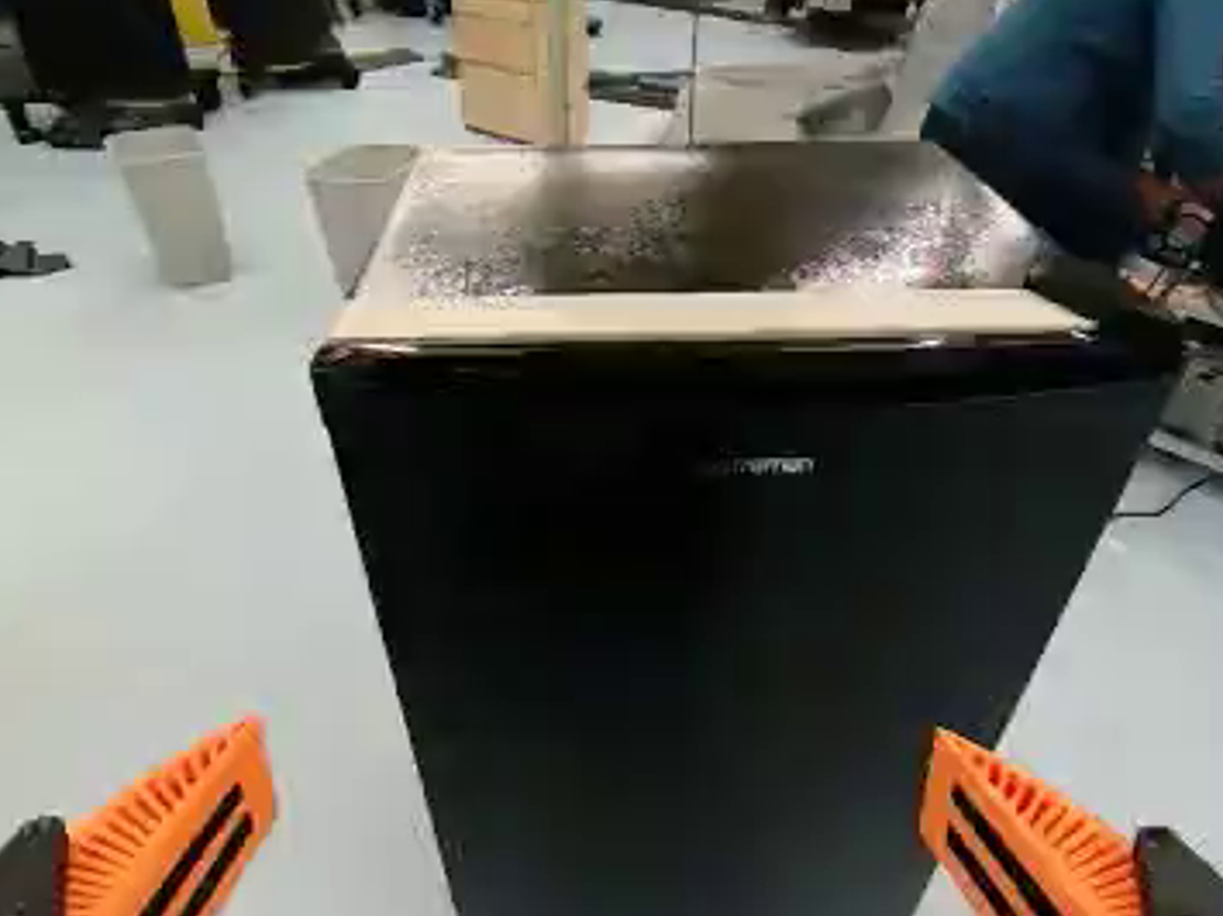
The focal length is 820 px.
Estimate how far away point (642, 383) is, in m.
0.432
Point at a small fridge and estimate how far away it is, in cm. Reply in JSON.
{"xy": [738, 445], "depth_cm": 44.8}
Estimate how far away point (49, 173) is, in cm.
344.5
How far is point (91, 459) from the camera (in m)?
1.752
